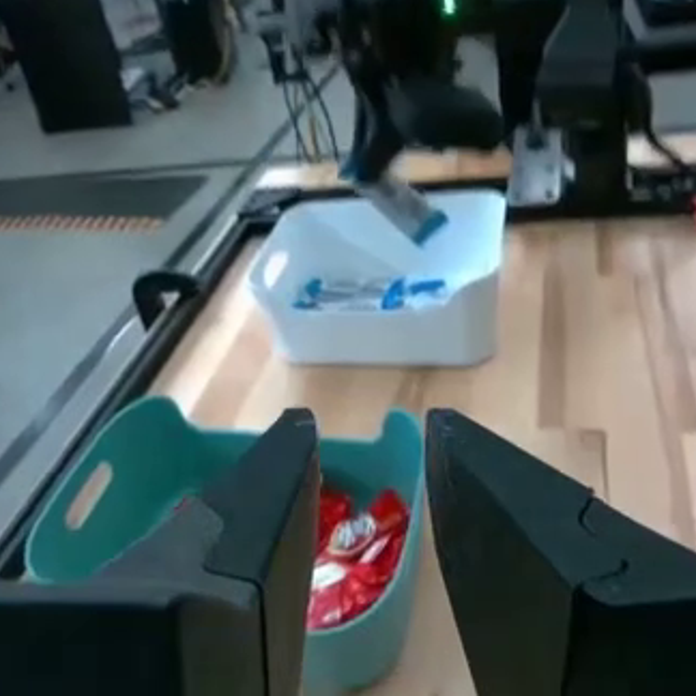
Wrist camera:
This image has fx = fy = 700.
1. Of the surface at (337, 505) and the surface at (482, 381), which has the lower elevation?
the surface at (482, 381)
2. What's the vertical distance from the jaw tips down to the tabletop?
11.0 inches
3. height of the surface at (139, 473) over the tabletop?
1.7 inches
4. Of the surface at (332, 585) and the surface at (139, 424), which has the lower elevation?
the surface at (332, 585)
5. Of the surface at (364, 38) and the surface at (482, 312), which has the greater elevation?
the surface at (364, 38)
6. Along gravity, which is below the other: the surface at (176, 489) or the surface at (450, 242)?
the surface at (176, 489)
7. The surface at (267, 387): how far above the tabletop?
0.0 inches
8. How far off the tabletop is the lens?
14.2 inches
